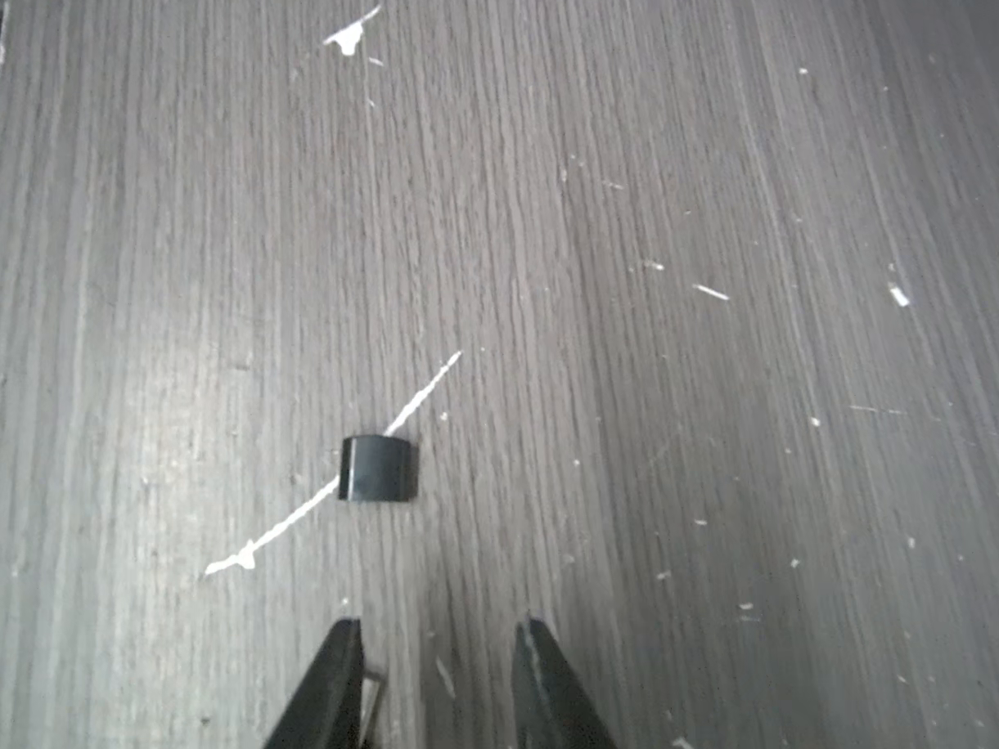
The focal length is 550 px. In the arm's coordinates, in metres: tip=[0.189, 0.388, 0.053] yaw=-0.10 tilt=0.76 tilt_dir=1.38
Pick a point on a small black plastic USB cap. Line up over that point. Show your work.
Small black plastic USB cap: at (376, 467)
Going straight down, the gripper lands at: (438, 607)
Error right in the picture ≈ -0.016 m
Error up in the picture ≈ 0.031 m
Picture right, in the arm's axes = (cos(yaw), sin(yaw)) = (cos(-0.10), sin(-0.10)) = (0.995, -0.100)
Picture up, in the arm's axes = (-sin(yaw), cos(yaw)) = (0.100, 0.995)
Move = error right · picture right + error up · picture up = -0.016 · (0.995, -0.100) + 0.031 · (0.100, 0.995) = (-0.013, 0.032) m
Goal = tip + move = (0.189, 0.388) + (-0.013, 0.032) = (0.176, 0.420) m
Length of the move = √((-0.013)² + 0.032²) = 0.035 m
Lined up before the move (within 0.02 m)? 0.035 ≥ 0.02, so no
